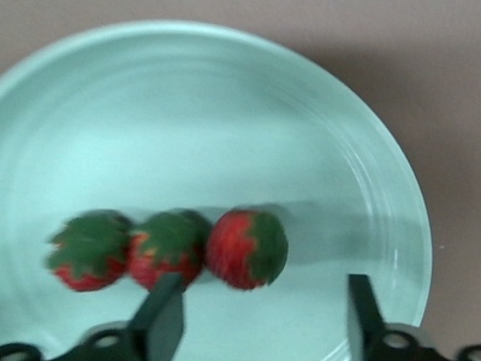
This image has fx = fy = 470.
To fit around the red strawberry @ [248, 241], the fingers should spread 3.2 centimetres.
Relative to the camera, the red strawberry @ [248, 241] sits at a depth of 18.0 centimetres.
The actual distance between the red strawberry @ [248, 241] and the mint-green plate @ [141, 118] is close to 6.6 centimetres.
